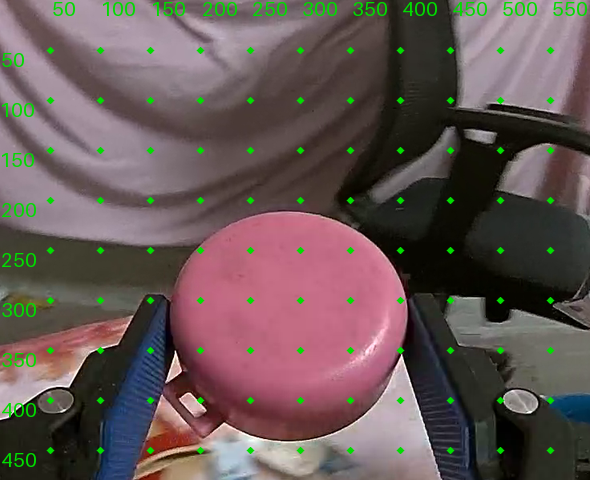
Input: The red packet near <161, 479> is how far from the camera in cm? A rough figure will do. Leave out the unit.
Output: 26
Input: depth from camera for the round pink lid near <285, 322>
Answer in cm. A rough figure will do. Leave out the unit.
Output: 10
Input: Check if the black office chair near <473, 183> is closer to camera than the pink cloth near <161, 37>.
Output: Yes.
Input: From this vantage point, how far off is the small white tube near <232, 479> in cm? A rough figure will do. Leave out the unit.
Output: 27
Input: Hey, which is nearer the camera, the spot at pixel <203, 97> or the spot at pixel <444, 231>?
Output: spot at pixel <444, 231>
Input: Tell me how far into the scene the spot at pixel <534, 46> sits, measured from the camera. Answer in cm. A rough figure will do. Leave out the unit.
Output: 107
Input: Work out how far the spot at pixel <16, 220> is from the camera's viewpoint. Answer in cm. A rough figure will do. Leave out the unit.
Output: 101
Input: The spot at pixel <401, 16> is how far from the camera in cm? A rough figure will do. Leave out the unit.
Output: 65
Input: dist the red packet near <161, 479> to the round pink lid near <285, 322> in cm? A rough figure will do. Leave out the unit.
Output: 22
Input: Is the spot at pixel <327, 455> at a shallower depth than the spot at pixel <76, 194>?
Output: Yes.
